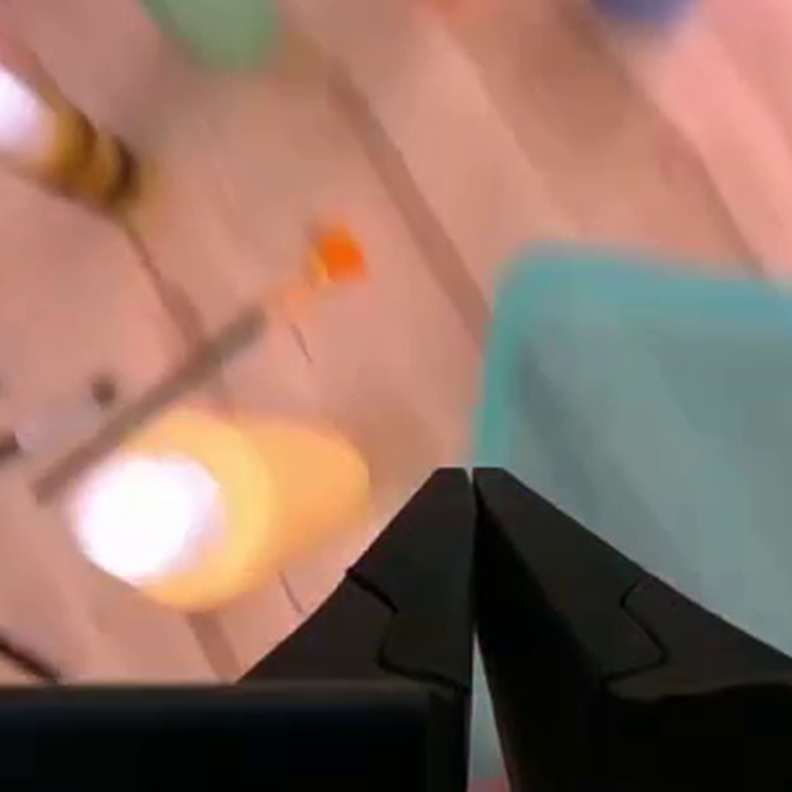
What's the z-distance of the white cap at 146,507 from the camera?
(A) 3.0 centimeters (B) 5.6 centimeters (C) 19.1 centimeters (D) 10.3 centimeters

C

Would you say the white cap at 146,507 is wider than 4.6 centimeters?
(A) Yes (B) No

B

